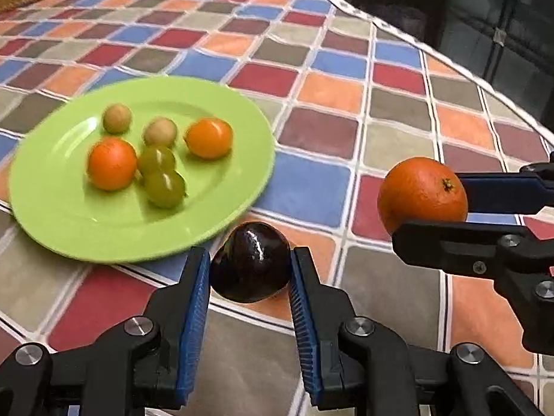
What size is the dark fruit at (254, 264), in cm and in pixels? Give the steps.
Physical size ≈ 2.7 cm
Opposite edges: (228, 299), (279, 232)
Apparent size = sqrt((279 - 228)^2 + (299 - 232)^2) = 84 px
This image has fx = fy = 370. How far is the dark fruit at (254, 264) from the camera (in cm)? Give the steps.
Depth = focal length * physical size / apparent size = 370 * 2.7 / 84 = 11.9 cm
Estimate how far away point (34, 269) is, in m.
0.215
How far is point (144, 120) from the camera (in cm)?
33.3
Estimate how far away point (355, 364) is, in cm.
7.2
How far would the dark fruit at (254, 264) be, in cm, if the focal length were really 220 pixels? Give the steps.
Depth = focal length * physical size / apparent size = 220 * 2.7 / 84 = 7.1 cm
